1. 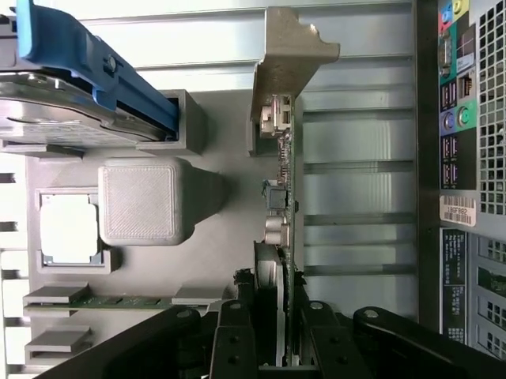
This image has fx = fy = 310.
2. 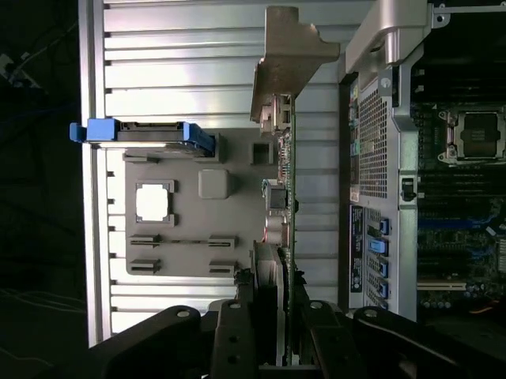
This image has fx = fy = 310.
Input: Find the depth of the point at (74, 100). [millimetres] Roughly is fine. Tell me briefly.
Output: Estimated at 1295mm.
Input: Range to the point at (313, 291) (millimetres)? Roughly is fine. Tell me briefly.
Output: Its depth is about 438mm.
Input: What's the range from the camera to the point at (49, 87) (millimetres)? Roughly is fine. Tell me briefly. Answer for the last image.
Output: Approximately 1306mm.
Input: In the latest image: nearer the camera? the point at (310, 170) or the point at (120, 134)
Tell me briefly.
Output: The closer one is the point at (120, 134).
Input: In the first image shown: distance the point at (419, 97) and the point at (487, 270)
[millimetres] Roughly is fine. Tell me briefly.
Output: Straight line: 124mm.
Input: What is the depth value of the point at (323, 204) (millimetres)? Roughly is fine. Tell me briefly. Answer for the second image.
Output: I'd say 435mm.
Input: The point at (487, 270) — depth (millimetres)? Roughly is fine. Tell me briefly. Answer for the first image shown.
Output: The point at (487, 270) sits about 201mm away.
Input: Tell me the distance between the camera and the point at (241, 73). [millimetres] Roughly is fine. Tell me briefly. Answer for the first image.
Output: That's 239mm.
